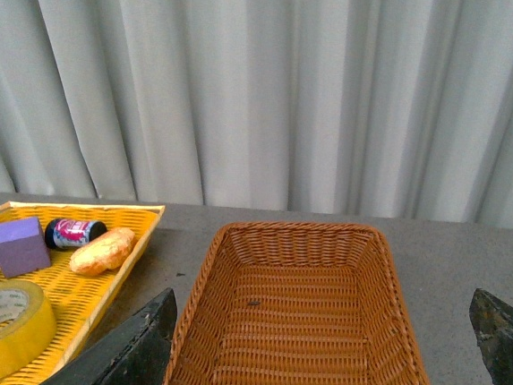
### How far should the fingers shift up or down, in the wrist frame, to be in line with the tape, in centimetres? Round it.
down 22

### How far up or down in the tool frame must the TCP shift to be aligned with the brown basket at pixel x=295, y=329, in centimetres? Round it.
down 26

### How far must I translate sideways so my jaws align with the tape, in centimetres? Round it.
left 30

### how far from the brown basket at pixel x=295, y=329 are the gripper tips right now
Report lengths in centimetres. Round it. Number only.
35

